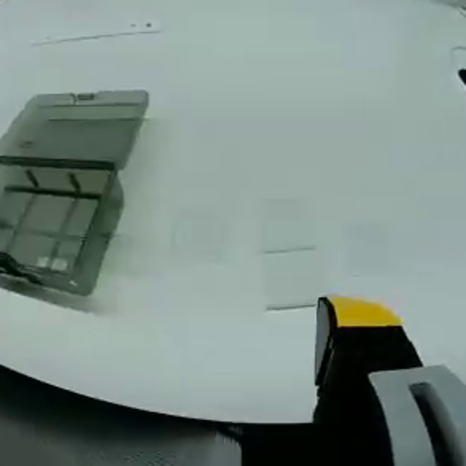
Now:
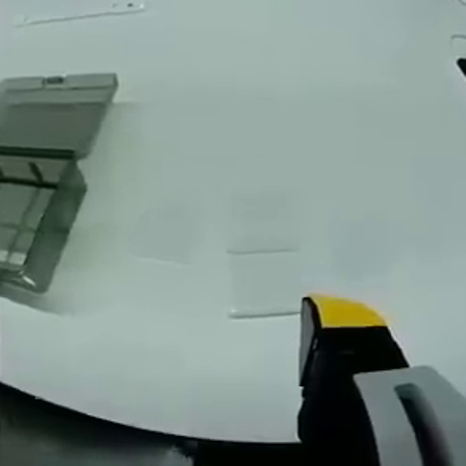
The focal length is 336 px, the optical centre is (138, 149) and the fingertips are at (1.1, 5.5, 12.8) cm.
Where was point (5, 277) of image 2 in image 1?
[48, 282]
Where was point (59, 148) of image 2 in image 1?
[97, 160]
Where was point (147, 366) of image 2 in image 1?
[189, 358]
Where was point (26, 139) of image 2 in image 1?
[63, 151]
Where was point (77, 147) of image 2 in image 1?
[115, 159]
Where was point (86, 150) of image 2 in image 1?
[124, 162]
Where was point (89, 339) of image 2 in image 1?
[133, 336]
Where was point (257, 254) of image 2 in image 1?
[285, 253]
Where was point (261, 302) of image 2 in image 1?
[292, 297]
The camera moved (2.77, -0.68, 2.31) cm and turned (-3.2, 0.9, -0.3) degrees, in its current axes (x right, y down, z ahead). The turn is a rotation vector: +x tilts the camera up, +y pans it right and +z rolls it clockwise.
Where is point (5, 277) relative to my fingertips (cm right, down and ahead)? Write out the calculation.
Same point in image 1: (48, 282)
Lens distortion: too large to triangulate
Depth ≈ 23.9 cm
Right of the camera ≈ -10.6 cm
Down from the camera ≈ 10.2 cm
From the fingertips = (right, down, depth) − fingertips = (-10.6, 10.2, 23.9) − (1.1, 5.5, 12.8) = (-11.7, 4.7, 11.1) cm
Between the fingers? no
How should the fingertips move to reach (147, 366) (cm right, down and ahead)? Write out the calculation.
Same point in image 1: (189, 358)
Lens distortion: too large to triangulate
Depth ≈ 19.3 cm
Right of the camera ≈ 0.6 cm
Down from the camera ≈ 14.7 cm
From the fingertips = (right, down, depth) − fingertips = (0.6, 14.7, 19.3) − (1.1, 5.5, 12.8) = (-0.5, 9.2, 6.5) cm
Between the fingers? no
